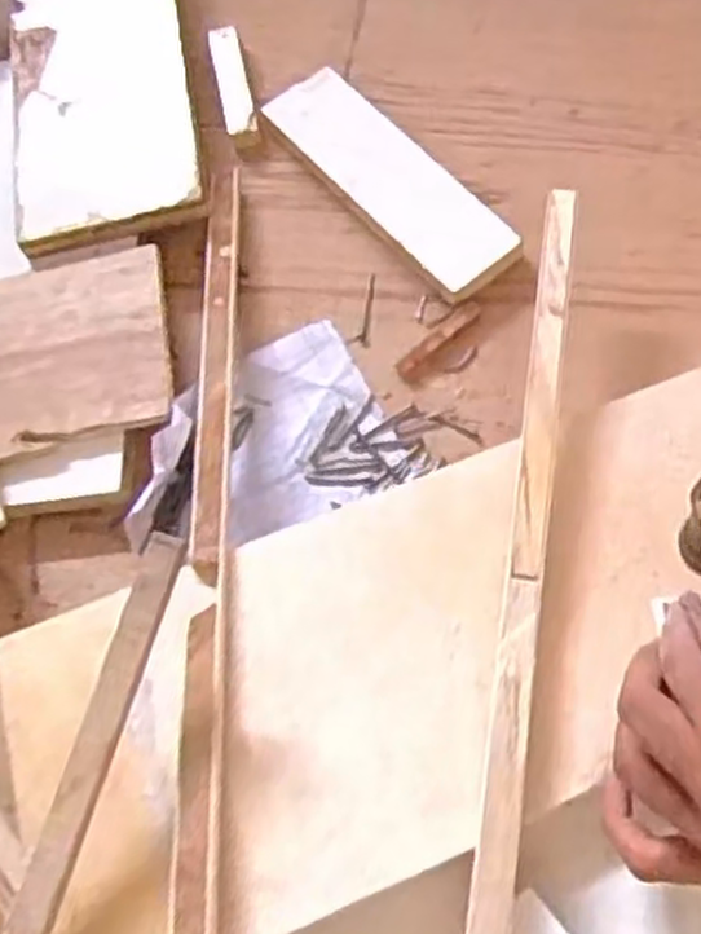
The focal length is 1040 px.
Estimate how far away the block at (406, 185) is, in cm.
68.9
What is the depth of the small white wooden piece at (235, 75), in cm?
74.2
